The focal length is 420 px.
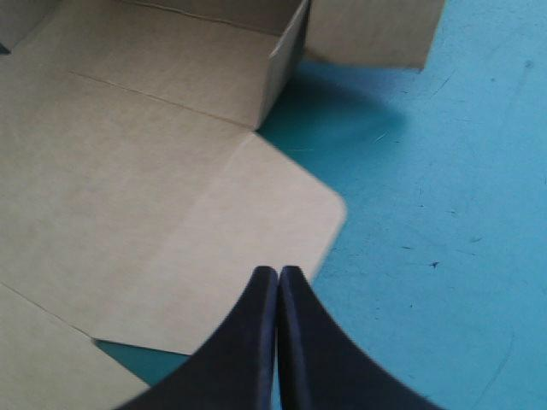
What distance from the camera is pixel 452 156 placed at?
313 mm

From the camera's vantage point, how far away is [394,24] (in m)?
0.297

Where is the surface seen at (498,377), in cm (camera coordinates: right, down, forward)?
(12.1, 10.3, 22.9)

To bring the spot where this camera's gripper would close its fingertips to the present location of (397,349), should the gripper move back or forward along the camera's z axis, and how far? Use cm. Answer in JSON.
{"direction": "forward", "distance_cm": 11.7}

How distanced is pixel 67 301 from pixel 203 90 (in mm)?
198

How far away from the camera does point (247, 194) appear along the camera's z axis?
0.305 metres

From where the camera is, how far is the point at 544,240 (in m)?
0.271

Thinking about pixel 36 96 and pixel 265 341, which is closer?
pixel 265 341

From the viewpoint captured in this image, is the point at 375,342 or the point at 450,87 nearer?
the point at 375,342

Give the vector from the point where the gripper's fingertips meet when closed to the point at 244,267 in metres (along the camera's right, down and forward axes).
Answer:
(-0.020, 0.021, 0.150)

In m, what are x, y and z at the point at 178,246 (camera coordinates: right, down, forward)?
(-0.063, 0.041, 0.284)

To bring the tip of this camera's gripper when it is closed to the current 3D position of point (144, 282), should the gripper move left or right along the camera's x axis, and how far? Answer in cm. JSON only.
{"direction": "left", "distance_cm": 8.3}

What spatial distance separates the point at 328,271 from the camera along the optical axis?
0.880 feet

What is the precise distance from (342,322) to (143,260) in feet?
0.439

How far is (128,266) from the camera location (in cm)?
27.8

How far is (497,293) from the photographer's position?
254mm

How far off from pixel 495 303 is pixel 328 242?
10.3 cm

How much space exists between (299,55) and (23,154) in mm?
236

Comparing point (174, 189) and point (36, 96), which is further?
point (36, 96)

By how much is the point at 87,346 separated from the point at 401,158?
24.3cm

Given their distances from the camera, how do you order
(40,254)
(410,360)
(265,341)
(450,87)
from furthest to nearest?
(450,87) → (40,254) → (410,360) → (265,341)

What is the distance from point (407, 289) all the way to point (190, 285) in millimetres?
135

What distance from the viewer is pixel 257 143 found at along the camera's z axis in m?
0.330

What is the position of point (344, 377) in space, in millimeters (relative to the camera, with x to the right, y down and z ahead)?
(12, 31, 68)

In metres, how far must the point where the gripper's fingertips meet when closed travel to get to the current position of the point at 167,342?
0.154

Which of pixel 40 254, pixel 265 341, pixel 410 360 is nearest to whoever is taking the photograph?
pixel 265 341

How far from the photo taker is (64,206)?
30.8cm
